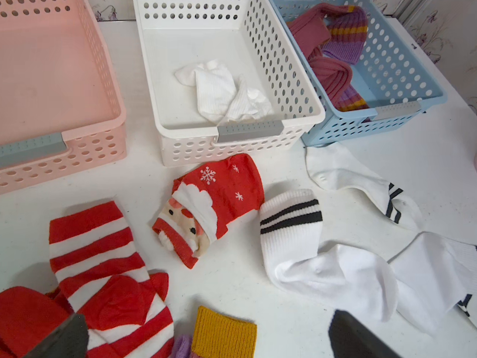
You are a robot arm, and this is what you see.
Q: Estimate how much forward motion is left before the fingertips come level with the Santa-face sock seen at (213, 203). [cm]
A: Approx. 19.5 cm.
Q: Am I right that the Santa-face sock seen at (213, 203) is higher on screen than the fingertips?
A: Yes.
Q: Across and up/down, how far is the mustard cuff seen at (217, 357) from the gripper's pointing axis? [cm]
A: Right 0.7 cm, down 15.8 cm.
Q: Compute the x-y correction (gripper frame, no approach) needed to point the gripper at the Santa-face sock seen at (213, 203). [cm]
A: Right 0.3 cm, down 6.6 cm.
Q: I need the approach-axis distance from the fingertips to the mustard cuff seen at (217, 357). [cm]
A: Approx. 8.0 cm.
